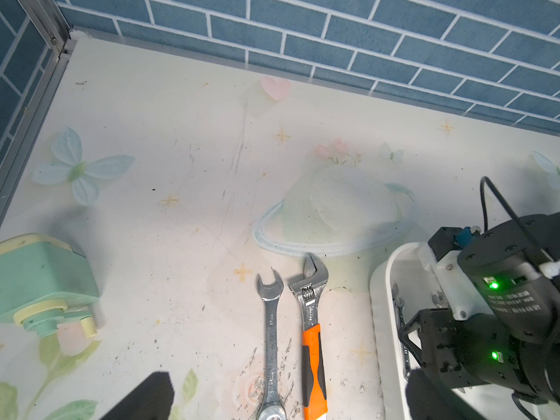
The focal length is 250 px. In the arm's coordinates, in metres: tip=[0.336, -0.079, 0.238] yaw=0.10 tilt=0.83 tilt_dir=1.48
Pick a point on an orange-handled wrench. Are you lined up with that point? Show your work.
Orange-handled wrench: pixel (307, 289)
Where the gripper would land, going straight down: (251, 341)
Offset right in the picture ≈ 0.071 m
Offset up in the picture ≈ 0.058 m
Picture right, in the arm's axes = (cos(yaw), sin(yaw)) = (cos(0.10), sin(0.10)) = (0.995, 0.100)
Picture up, in the arm's axes = (-sin(yaw), cos(yaw)) = (-0.100, 0.995)
Move = offset right · picture right + offset up · picture up = 0.071 · (0.995, 0.100) + 0.058 · (-0.100, 0.995) = (0.065, 0.065) m
Target = tip + move = (0.336, -0.079) + (0.065, 0.065) = (0.401, -0.014) m
Length of the move = √(0.065² + 0.065²) = 0.092 m
Lined up (within 0.02 m)? 0.092 ≥ 0.02, so no
